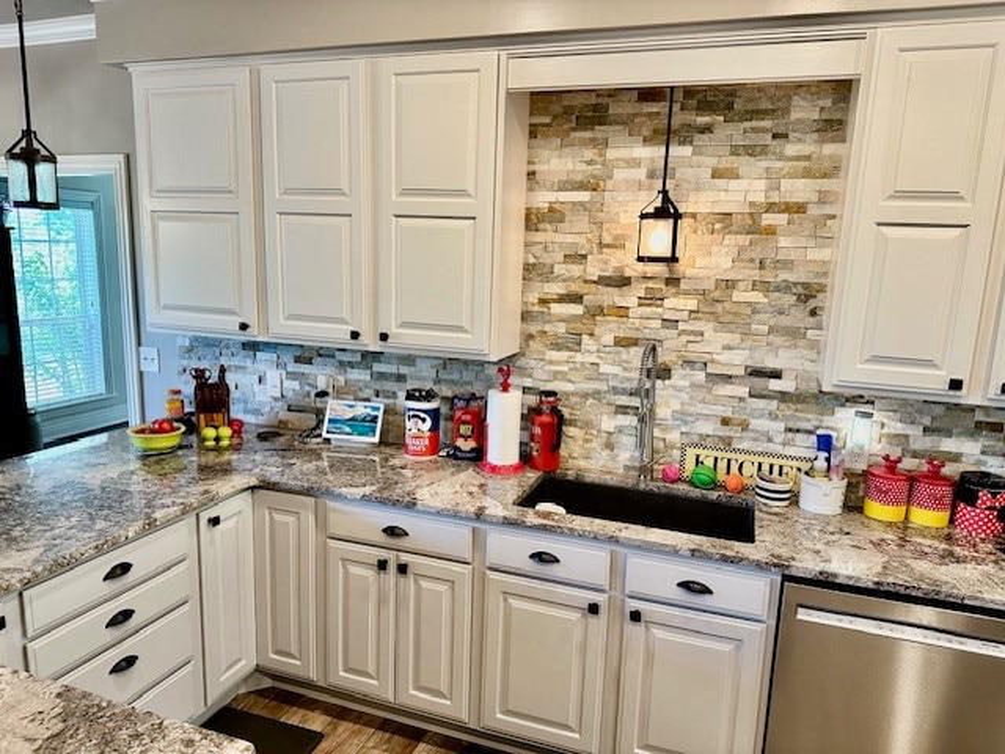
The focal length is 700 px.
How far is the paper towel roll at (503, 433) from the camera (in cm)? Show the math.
Edges: (504, 391), (501, 467)
Real size: about 27.6 cm
Size in pixels = sqrt((504 - 501)^2 + (467 - 391)^2) = 76 px
Distance = focal length * real size / size in pixels = 700 * 27.6 / 76 = 254.2 cm
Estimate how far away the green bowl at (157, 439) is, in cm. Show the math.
Edges: (130, 440), (183, 436)
Real size: about 20.6 cm
Size in pixels = sqrt((183 - 130)^2 + (440 - 436)^2) = 53 px
Distance = focal length * real size / size in pixels = 700 * 20.6 / 53 = 272.1 cm
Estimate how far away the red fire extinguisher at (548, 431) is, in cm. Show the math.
Edges: (547, 390), (545, 472)
Real size: about 30.9 cm
Size in pixels = sqrt((547 - 545)^2 + (472 - 390)^2) = 82 px
Distance = focal length * real size / size in pixels = 700 * 30.9 / 82 = 263.8 cm
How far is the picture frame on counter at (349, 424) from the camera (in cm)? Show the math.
Edges: (323, 418), (382, 424)
Real size: about 24.4 cm
Size in pixels = sqrt((382 - 323)^2 + (424 - 418)^2) = 59 px
Distance = focal length * real size / size in pixels = 700 * 24.4 / 59 = 289.5 cm
